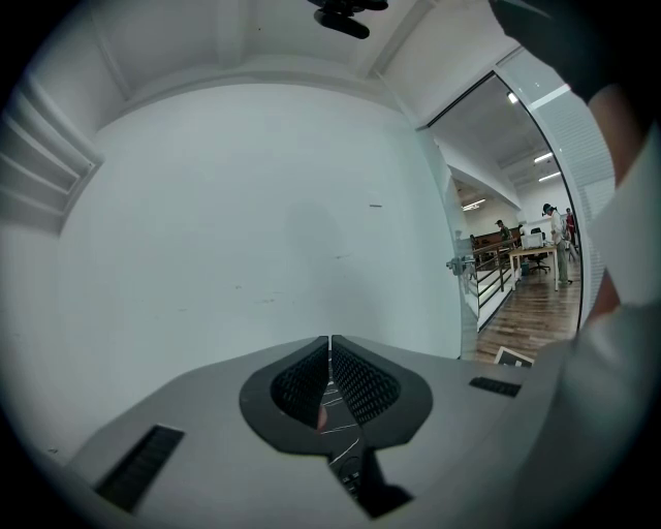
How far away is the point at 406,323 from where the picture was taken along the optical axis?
0.913m

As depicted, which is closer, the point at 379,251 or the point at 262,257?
the point at 262,257

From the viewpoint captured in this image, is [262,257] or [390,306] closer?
[262,257]

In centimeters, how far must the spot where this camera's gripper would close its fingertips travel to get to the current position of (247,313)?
64.5

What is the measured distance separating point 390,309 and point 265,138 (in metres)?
1.204

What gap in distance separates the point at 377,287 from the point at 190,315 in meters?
0.937

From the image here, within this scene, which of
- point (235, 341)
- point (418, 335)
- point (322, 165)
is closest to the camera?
point (235, 341)

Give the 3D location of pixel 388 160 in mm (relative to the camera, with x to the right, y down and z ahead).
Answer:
(440, -740, 962)

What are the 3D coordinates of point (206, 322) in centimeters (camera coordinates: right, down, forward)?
(-52.9, 26.0, 55.4)

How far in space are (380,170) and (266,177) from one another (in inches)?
28.37

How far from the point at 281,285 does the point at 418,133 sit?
1.830 m

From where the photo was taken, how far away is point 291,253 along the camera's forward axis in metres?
0.706

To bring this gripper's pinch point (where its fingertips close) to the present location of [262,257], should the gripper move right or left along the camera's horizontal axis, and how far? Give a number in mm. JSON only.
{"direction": "left", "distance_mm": 296}

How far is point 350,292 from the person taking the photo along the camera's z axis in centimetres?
78.6

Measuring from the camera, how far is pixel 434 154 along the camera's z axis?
3.670ft

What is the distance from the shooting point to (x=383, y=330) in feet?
2.744

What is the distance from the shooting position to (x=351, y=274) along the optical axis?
798 mm

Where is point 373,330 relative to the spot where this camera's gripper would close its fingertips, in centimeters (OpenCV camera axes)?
(24.4, 31.7, 69.4)

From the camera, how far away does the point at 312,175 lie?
76.1 centimetres

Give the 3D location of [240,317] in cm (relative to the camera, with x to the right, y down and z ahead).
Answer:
(-38.1, 23.8, 60.7)

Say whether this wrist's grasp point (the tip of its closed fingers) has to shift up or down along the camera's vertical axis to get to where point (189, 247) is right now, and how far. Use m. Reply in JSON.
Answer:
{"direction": "up", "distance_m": 0.124}

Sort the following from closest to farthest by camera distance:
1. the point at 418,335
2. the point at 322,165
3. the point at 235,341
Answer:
the point at 235,341
the point at 322,165
the point at 418,335

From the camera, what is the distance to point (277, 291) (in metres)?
0.671

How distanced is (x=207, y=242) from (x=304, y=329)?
1.937 ft

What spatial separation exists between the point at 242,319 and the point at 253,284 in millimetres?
164

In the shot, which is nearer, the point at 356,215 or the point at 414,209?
the point at 356,215

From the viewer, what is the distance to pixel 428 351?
989mm
